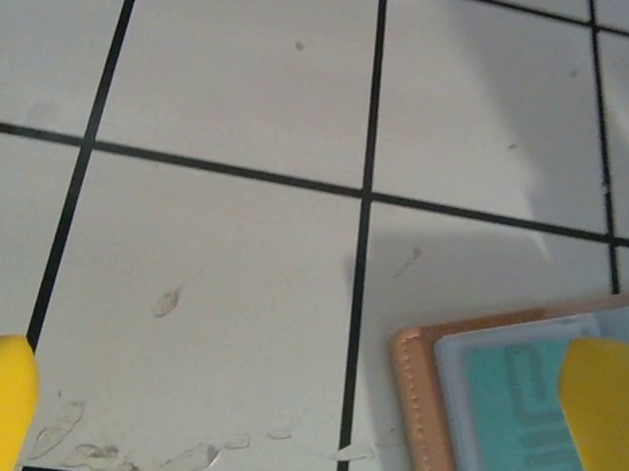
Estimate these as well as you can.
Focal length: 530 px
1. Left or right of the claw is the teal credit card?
Right.
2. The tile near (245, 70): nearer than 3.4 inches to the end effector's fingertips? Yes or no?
No.
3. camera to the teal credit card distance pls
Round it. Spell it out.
Seven inches.
